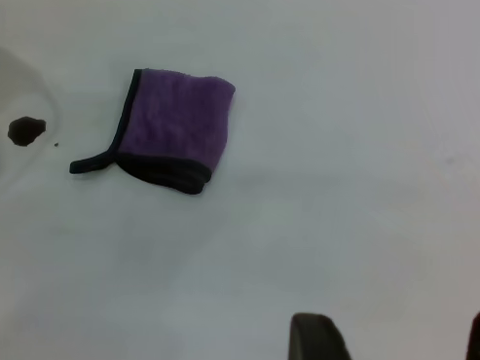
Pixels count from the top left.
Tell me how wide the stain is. 3.5 cm
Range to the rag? 57.7 cm
